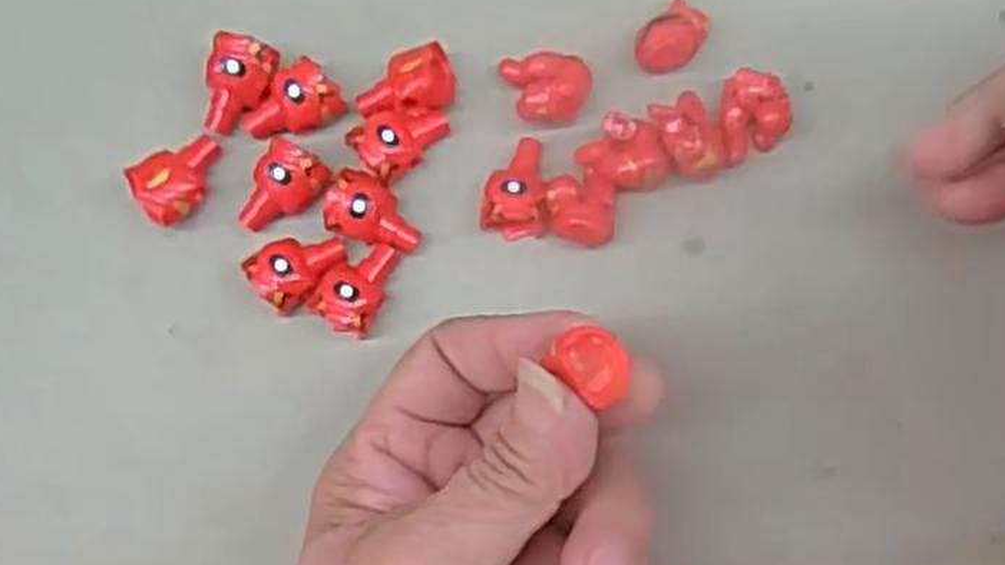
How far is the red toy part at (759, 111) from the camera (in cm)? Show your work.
Edges: (741, 68), (741, 162)
Physical size ≈ 2.5 cm
Apparent size = 162 - 68 = 94 px
Focal length ≈ 990 px
Distance from the camera = focal length · physical size / apparent size = 990 · 2.5 / 94 = 26.3 cm
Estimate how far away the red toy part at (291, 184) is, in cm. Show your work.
Edges: (308, 150), (252, 231)
Physical size ≈ 2.6 cm
Apparent size = √((308 - 252)² + (231 - 150)²) = 98 px
Distance from the camera = focal length · physical size / apparent size = 990 · 2.6 / 98 = 26.3 cm
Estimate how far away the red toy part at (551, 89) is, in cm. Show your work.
Edges: (498, 77), (592, 77)
Physical size ≈ 2.5 cm
Apparent size = 592 - 498 = 94 px
Distance from the camera = focal length · physical size / apparent size = 990 · 2.5 / 94 = 26.3 cm
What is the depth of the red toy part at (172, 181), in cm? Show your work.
Edges: (126, 184), (221, 148)
Physical size ≈ 2.7 cm
Apparent size = √((221 - 126)² + (184 - 148)²) = 102 px
Distance from the camera = focal length · physical size / apparent size = 990 · 2.7 / 102 = 26.2 cm
